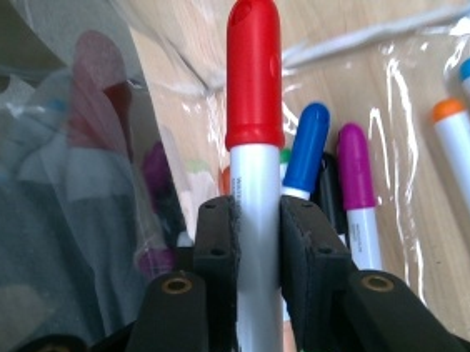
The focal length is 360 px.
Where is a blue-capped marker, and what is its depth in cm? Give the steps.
Pixel: (307, 139)
Edge pixels: (292, 146), (321, 153)
Size in pixels = √((321 − 292)² + (153 − 146)²) = 30 px
Real size ≈ 1.6 cm
Distance from the camera = focal length × real size ÷ size in pixels = 360 × 1.6 ÷ 30 = 19.2 cm
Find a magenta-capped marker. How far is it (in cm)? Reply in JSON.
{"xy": [355, 164], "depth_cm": 19.2}
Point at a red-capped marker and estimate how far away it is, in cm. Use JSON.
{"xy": [254, 75], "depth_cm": 11.0}
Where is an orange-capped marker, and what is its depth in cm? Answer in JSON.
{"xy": [469, 182], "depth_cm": 18.0}
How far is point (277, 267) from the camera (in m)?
0.103
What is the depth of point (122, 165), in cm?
29.7
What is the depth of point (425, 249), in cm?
19.4
